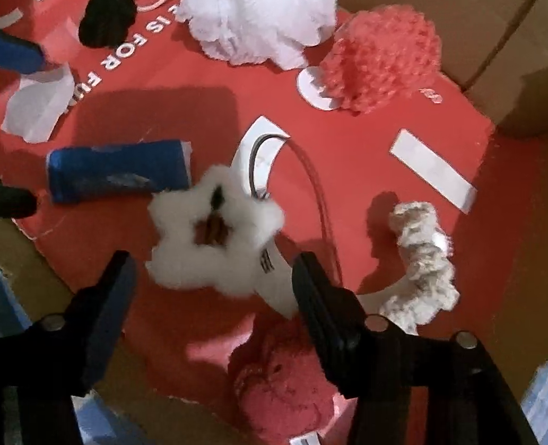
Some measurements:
Input: How far back from the lens is the spot at pixel (181, 31)? I need it in cm. Roughly is fine. Format: JSON
Output: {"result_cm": 18}
Input: I'm trying to tell which is farther from the camera, the spot at pixel (95, 220) or the spot at pixel (230, 81). Format: JSON
Output: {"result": "spot at pixel (230, 81)"}
Input: Work out how far the spot at pixel (168, 51) is from the camera's viewpoint. I need it in cm. Roughly is fine. Format: JSON
Output: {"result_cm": 18}
Input: Depth reading at the spot at pixel (186, 346)? I need it in cm. Roughly is fine. Format: JSON
Output: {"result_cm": 14}
